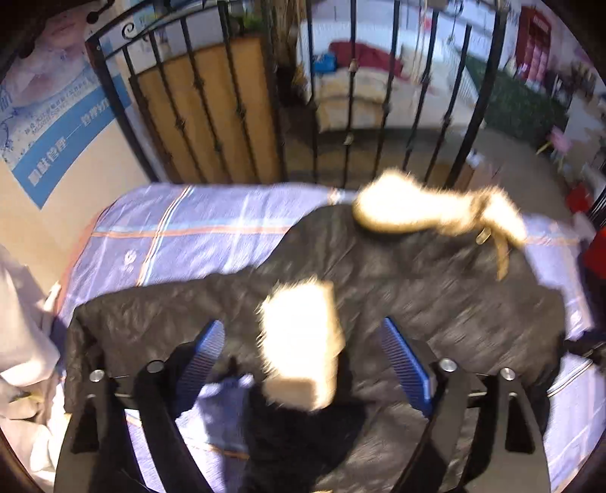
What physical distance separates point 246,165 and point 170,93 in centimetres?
38.1

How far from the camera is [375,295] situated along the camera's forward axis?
0.245 metres

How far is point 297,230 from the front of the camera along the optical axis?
305 millimetres

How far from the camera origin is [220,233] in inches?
15.19

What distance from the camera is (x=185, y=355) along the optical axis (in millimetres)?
82

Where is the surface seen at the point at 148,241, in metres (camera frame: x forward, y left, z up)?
(0.389, 0.304, 0.025)

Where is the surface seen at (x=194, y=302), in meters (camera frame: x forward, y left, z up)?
(0.242, 0.124, -0.055)

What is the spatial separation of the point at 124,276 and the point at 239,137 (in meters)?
0.538

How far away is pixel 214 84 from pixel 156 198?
1.181ft

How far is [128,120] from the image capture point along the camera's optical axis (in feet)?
1.823

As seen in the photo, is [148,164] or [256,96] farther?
[148,164]

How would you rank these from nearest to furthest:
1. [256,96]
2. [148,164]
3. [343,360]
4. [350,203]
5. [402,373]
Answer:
[402,373]
[343,360]
[350,203]
[256,96]
[148,164]

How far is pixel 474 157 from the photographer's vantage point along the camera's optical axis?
0.910 meters

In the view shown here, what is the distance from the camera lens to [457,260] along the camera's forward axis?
0.871ft

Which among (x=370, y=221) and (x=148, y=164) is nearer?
(x=370, y=221)

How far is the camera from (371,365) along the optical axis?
202mm

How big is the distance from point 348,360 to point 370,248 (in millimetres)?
133
